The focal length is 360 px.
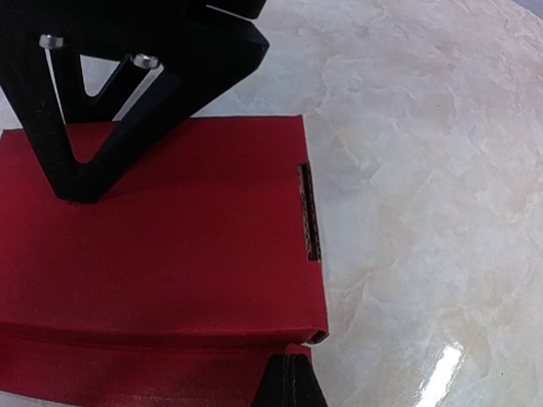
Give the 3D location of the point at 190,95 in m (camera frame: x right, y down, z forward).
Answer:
(-0.019, -0.025, 0.081)

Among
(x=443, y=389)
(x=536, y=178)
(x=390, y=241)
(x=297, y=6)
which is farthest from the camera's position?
(x=297, y=6)

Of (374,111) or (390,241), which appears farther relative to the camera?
(374,111)

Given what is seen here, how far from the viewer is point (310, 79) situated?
0.178 metres

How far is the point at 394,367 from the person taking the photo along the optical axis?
4.48 inches

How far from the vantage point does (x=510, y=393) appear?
0.352 ft

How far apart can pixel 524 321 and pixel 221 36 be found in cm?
15.4

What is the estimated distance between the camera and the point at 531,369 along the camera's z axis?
11.1 centimetres

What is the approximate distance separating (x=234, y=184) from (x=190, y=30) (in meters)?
0.059

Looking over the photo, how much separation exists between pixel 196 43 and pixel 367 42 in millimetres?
163

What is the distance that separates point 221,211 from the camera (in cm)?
11.1

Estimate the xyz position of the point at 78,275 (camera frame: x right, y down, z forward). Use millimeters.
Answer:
(-58, 22, 98)

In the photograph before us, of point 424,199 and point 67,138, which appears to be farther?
point 424,199

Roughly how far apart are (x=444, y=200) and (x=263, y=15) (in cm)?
15.3

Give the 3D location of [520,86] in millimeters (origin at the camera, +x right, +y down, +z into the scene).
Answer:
(167, -77, 194)

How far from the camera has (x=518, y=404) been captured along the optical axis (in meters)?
0.105

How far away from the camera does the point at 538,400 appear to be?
105mm

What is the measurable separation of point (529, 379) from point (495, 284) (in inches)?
1.76

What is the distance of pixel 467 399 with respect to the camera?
107 mm

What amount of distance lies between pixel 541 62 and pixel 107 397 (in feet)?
1.111

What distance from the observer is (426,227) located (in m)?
0.141

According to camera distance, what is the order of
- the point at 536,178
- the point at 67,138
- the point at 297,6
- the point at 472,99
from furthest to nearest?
the point at 297,6
the point at 472,99
the point at 536,178
the point at 67,138

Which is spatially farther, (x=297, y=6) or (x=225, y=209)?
(x=297, y=6)
